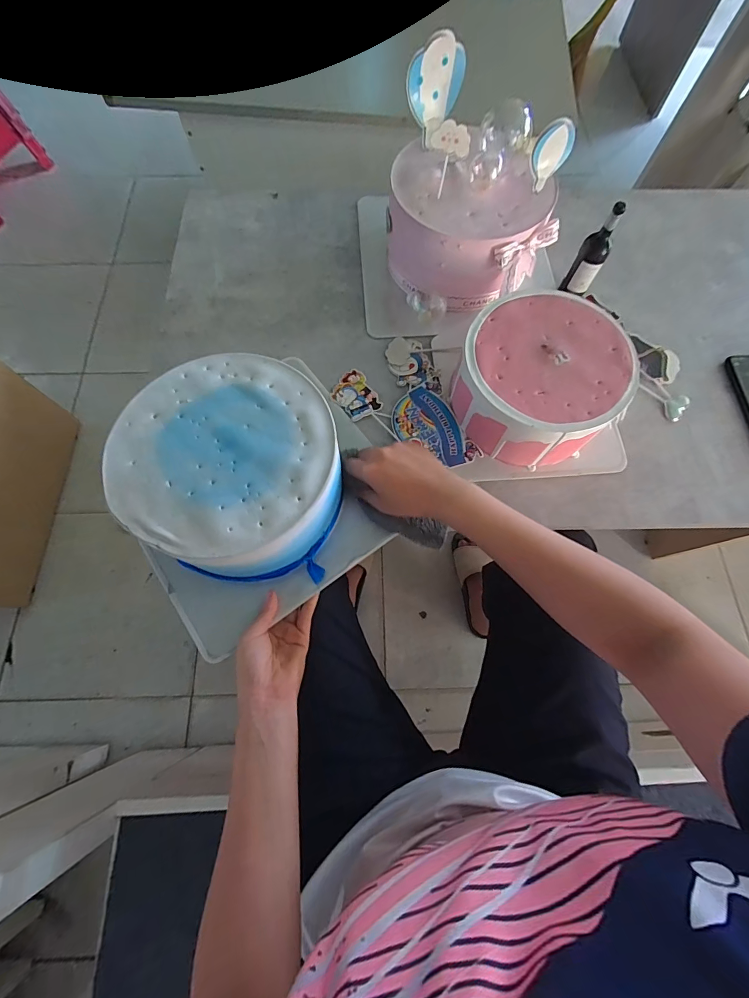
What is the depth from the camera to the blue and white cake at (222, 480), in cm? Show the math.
Edge pixels: (101, 466), (340, 466)
Physical size across the view ≈ 23.6 cm
Size in pixels = 340 - 101 = 239 px
Focal length ≈ 380 px
Distance = focal length · physical size / size in pixels = 380 · 23.6 / 239 = 37.5 cm
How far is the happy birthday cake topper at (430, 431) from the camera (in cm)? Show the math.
Edge pixels: (409, 390), (471, 461)
Physical size across the view ≈ 11.4 cm
Size in pixels = √((471 - 409)² + (461 - 390)²) = 94 px
Distance = focal length · physical size / size in pixels = 380 · 11.4 / 94 = 46.1 cm
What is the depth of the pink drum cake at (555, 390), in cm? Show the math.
Edge pixels: (451, 383), (638, 383)
Physical size across the view ≈ 20.9 cm
Size in pixels = 638 - 451 = 187 px
Distance = focal length · physical size / size in pixels = 380 · 20.9 / 187 = 42.5 cm
